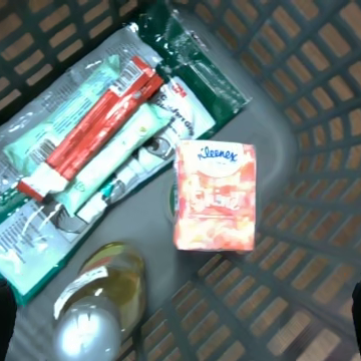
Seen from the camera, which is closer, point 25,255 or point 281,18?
point 281,18

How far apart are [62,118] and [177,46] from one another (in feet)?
0.426

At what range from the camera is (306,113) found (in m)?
0.302

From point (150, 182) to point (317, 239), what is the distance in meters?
0.163

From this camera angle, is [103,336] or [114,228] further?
[114,228]

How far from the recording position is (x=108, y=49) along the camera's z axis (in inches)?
12.02

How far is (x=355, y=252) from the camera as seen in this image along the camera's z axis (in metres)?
0.179

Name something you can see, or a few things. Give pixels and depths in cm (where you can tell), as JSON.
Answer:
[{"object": "clear bottle", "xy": [108, 286]}, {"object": "small Kleenex tissue pack", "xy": [215, 196], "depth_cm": 21.4}]

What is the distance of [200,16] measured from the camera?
0.316 m

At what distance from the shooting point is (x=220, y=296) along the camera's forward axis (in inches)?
9.61

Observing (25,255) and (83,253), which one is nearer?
(25,255)

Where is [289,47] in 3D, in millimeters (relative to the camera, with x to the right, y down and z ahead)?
(89, -109, 264)

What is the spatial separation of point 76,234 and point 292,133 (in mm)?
231

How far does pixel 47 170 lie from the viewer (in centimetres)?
27.1

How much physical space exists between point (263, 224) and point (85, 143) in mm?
170

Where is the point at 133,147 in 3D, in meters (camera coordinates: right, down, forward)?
(-0.041, -0.029, 0.291)

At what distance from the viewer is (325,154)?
28.8 cm

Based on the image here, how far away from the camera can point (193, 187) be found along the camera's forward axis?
0.213 m
